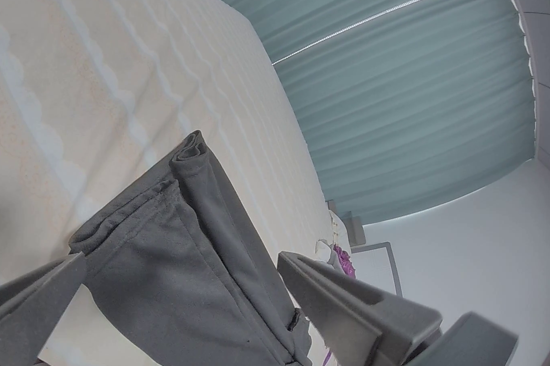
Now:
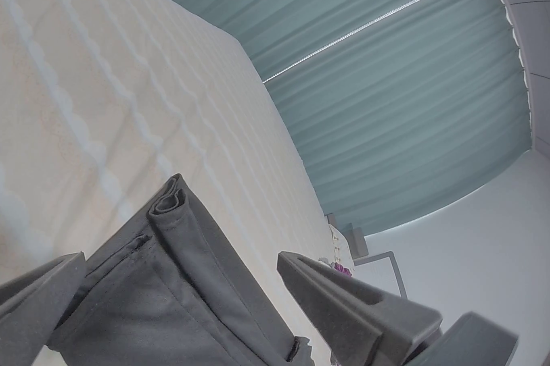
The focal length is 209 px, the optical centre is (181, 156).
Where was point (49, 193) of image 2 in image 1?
[82, 131]
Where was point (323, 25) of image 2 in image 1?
[334, 12]
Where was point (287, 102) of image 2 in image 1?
[294, 86]
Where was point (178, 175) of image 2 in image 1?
[198, 132]
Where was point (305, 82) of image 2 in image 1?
[313, 67]
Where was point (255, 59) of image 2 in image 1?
[264, 40]
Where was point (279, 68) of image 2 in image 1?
[287, 51]
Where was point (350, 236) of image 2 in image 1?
[349, 223]
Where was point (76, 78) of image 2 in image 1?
[105, 34]
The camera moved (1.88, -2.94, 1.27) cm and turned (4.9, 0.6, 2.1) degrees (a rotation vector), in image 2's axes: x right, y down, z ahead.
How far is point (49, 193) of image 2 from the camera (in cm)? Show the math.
In image 1: (82, 131)
Lens distortion: too large to triangulate
Estimated depth ≈ 13.0 cm
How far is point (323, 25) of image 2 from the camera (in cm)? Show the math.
In image 1: (334, 12)
Lens distortion: too large to triangulate
Estimated depth ≈ 117.2 cm
